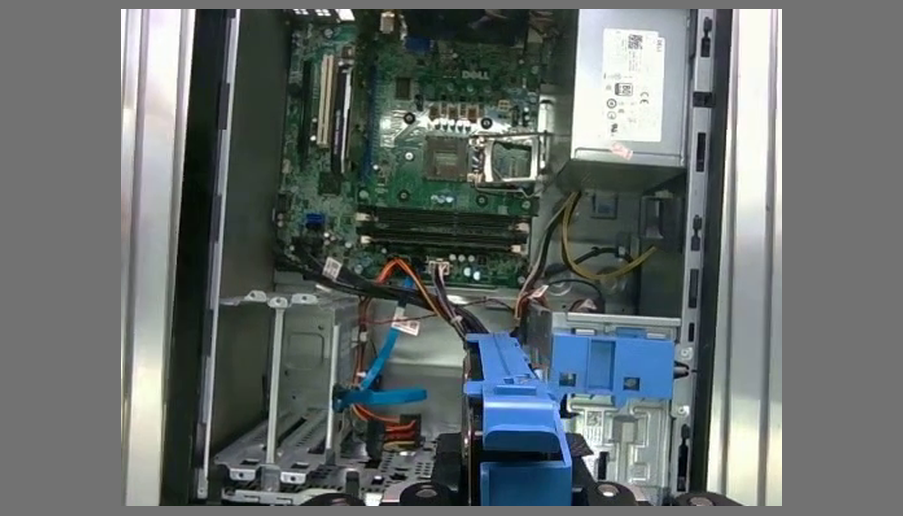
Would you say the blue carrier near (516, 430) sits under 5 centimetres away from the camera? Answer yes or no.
No
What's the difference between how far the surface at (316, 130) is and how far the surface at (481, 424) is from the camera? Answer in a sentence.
The additional distance from the camera to the surface at (316, 130), beyond the surface at (481, 424), is 35.6 centimetres.
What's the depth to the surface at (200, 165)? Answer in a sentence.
Looking through the camera, the surface at (200, 165) is about 34.5 centimetres away.
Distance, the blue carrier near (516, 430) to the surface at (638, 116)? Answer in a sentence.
Measured in 3D, the distance from the blue carrier near (516, 430) to the surface at (638, 116) is 29.0 centimetres.
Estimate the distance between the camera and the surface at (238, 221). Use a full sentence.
The distance from the camera to the surface at (238, 221) comes out to 38.2 centimetres.
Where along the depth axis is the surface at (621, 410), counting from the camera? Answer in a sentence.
The camera sees the surface at (621, 410) at a depth of 34.1 centimetres.
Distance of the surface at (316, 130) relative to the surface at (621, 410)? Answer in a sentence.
The distance of the surface at (621, 410) from the surface at (316, 130) is about 36.4 centimetres.
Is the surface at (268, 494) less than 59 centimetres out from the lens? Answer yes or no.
Yes
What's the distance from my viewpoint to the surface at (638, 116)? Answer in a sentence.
From the lens, the surface at (638, 116) is about 34.9 centimetres away.
